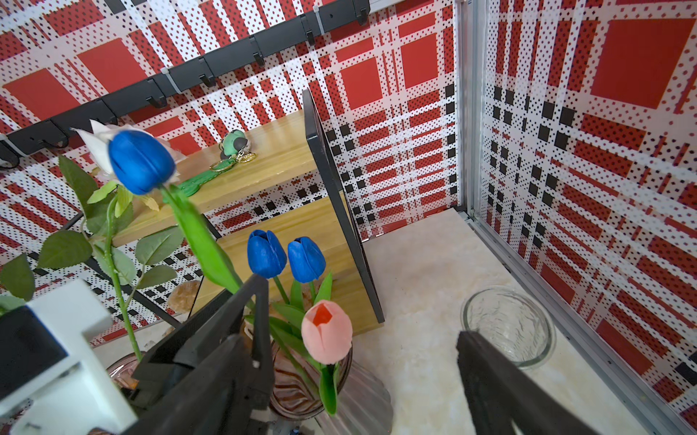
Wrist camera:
Scanning the camera image from right to left, does the green keychain show up later than the gripper? -> yes
Which of the green keychain or the blue bloom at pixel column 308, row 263 would a wiper moving downward from the image's top border reach sooner? -> the green keychain
